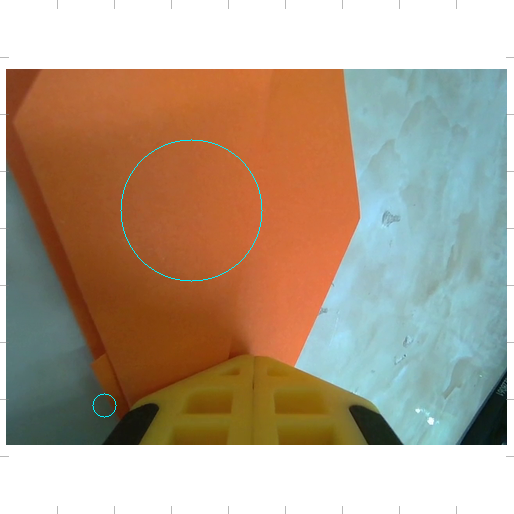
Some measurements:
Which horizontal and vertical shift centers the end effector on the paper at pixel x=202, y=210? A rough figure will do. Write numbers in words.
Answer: One centimetre to the left / five centimetres up.
